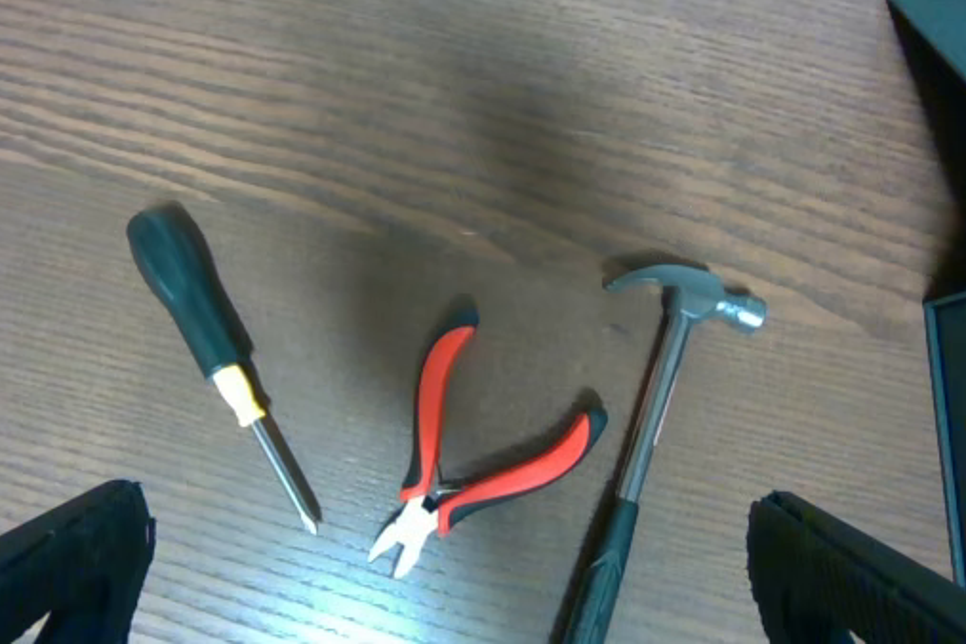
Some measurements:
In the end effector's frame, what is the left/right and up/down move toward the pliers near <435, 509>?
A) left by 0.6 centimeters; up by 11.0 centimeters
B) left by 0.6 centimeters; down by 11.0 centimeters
B
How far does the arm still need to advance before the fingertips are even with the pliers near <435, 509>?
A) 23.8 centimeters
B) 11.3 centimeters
B
